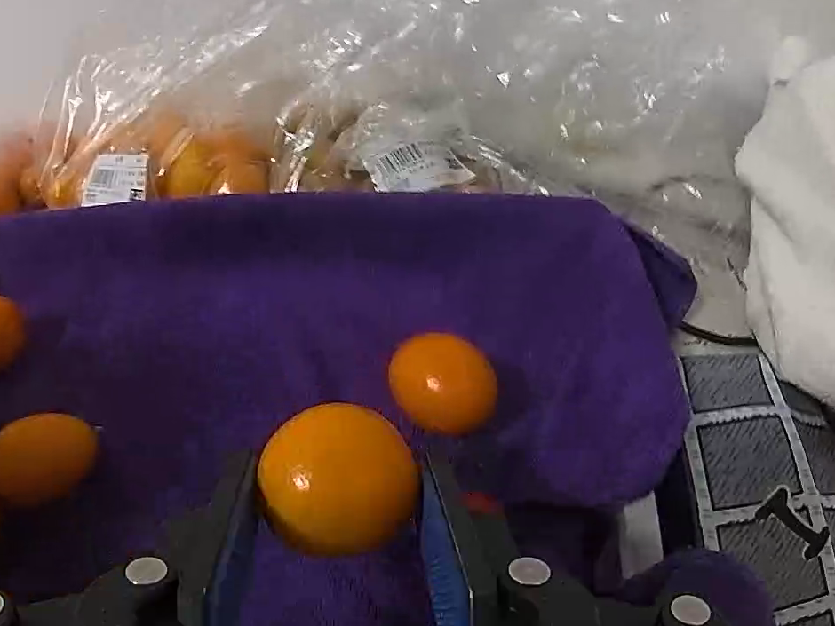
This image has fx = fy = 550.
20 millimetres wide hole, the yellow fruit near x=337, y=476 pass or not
no
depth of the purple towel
roughly 232 millimetres
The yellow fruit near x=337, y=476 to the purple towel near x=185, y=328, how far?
roughly 147 millimetres
